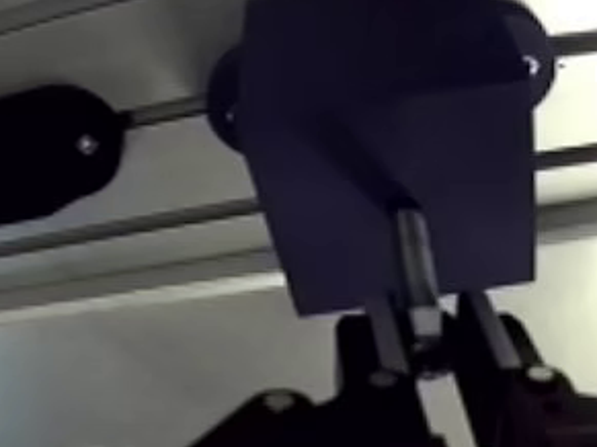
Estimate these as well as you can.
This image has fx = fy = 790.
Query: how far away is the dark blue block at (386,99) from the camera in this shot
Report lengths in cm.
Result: 19.1 cm
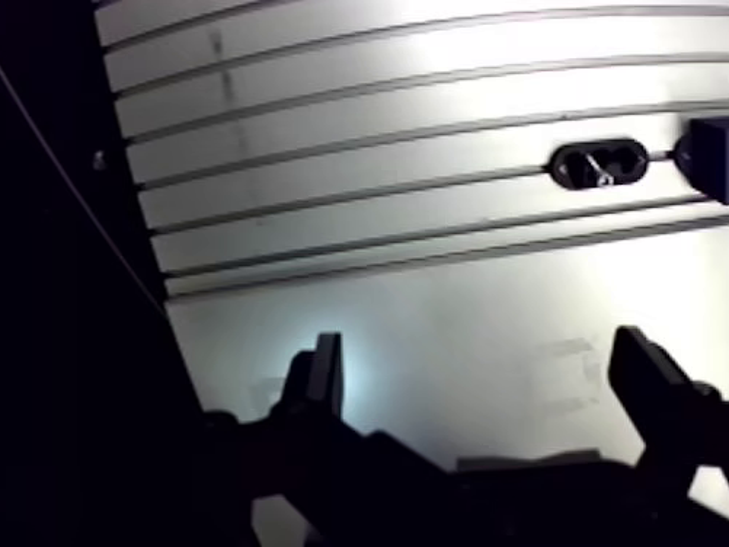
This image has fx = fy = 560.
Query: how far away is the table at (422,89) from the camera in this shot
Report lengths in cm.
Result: 49.6 cm
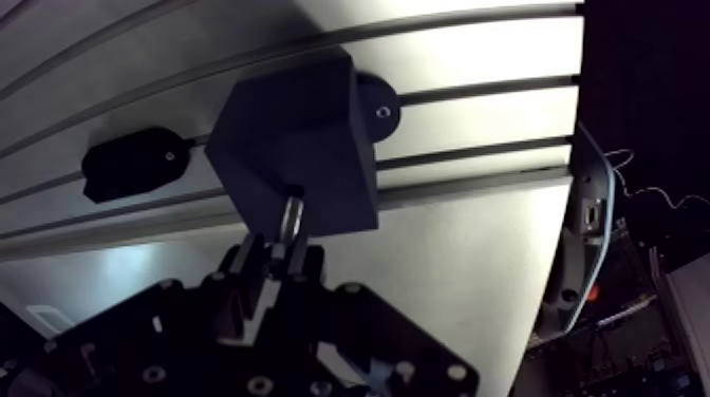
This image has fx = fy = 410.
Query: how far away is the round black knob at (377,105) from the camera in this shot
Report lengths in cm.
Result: 23.7 cm
